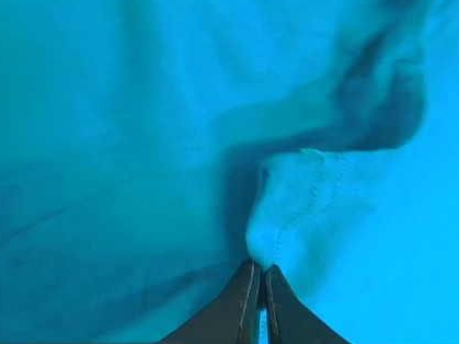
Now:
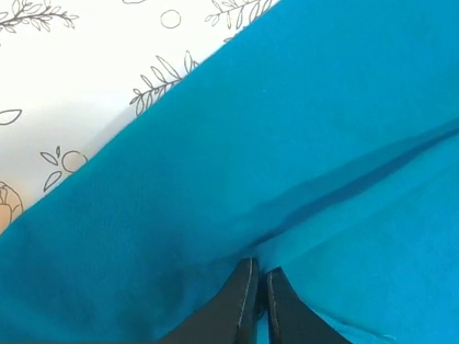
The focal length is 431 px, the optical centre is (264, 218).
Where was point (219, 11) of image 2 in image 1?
out of view
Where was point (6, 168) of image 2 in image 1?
out of view
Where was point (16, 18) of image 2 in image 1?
out of view
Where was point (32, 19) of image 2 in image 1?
out of view
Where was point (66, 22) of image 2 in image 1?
out of view
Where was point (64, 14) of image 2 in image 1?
out of view
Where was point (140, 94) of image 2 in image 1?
out of view
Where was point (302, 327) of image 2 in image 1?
on the gripper
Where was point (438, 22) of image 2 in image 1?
out of view
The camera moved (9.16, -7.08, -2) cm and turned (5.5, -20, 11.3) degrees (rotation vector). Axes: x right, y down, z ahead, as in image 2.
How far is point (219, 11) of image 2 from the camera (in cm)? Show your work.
Same point in image 1: out of view, so can't triangulate
Estimated depth ≈ 13.8 cm
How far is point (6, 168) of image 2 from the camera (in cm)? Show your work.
Same point in image 1: out of view, so can't triangulate
Estimated depth ≈ 13.4 cm
